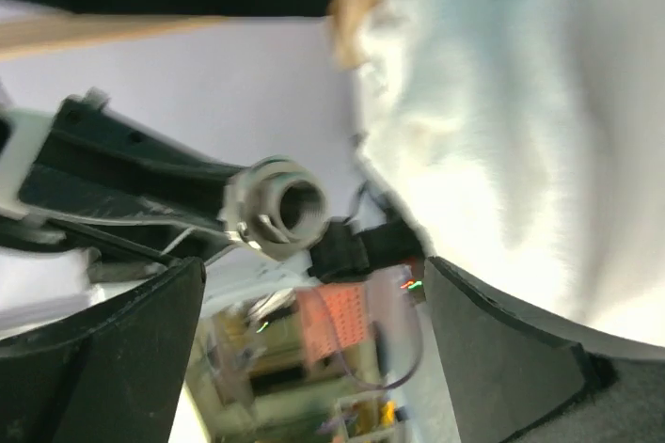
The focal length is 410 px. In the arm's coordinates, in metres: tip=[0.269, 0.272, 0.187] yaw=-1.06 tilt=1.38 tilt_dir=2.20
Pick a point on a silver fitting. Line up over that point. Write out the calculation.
Silver fitting: pixel (276, 203)
Where the gripper would land: right of the picture
Offset right in the picture ~ -0.020 m
Offset up in the picture ~ 0.013 m
Picture right, in the arm's axes = (cos(yaw), sin(yaw)) = (cos(-1.06), sin(-1.06)) = (0.489, -0.872)
Picture up, in the arm's axes = (-sin(yaw), cos(yaw)) = (0.872, 0.489)
Move = offset right * picture right + offset up * picture up = -0.020 * (0.489, -0.872) + 0.013 * (0.872, 0.489) = (0.002, 0.024) m
New position = tip + move = (0.269, 0.272) + (0.002, 0.024) = (0.271, 0.296) m
Distance to move = sqrt(0.002**2 + 0.024**2) = 0.024 m
Lined up already (within 0.02 m)? 0.024 >= 0.02, so no
